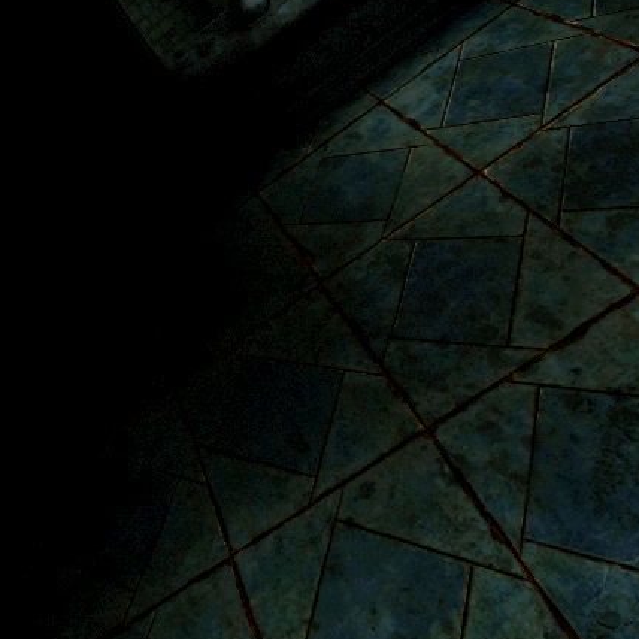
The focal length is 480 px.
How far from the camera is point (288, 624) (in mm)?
2446

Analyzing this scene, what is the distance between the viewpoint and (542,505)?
7.59 feet

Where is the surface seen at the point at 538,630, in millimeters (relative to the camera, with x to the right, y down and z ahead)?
(948, 1358, 2074)

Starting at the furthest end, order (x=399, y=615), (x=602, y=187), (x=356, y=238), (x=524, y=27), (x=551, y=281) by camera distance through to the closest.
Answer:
1. (x=524, y=27)
2. (x=356, y=238)
3. (x=602, y=187)
4. (x=551, y=281)
5. (x=399, y=615)

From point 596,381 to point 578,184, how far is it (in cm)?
136

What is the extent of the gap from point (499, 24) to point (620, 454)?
12.2 ft

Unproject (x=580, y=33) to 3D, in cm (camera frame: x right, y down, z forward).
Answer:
(198, -217, 385)

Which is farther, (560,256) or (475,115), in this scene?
(475,115)

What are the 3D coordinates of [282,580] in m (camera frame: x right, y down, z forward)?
(-0.20, 1.44, 2.57)

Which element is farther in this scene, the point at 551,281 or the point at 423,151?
the point at 423,151

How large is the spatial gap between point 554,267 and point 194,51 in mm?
3411

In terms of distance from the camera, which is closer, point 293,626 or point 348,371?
point 293,626

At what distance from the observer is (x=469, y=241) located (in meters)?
3.26

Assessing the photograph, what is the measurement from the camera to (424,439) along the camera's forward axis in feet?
8.81

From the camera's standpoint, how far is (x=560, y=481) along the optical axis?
7.67ft

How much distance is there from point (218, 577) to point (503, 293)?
2.40 m

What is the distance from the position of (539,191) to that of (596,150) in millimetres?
439

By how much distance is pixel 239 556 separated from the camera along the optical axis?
2.73 m

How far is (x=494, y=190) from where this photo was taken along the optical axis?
134 inches

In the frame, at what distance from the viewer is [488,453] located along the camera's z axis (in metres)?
2.52

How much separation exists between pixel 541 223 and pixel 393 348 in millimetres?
1221

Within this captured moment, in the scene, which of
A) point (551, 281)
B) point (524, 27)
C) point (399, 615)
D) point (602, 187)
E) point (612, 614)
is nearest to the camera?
point (612, 614)

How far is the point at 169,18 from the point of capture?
13.3 m
